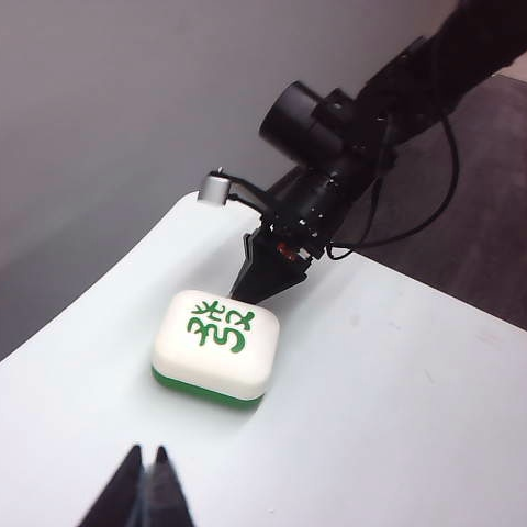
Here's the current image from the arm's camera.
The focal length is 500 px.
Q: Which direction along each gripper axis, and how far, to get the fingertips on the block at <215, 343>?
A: 25mm to the right; 189mm down; 280mm forward
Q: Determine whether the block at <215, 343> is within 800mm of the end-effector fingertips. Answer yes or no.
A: yes
